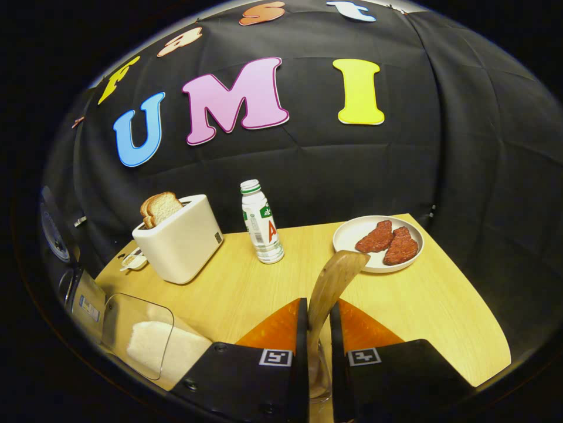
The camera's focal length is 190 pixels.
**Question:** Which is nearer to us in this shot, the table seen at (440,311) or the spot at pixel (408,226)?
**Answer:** Going with the table seen at (440,311).

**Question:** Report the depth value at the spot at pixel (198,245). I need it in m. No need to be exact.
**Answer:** I'd estimate 0.44m.

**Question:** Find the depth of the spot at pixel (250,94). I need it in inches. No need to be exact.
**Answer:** About 19in from the camera.

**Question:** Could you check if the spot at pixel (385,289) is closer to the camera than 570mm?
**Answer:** yes

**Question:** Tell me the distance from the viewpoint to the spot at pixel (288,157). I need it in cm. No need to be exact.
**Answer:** The depth is 56cm.

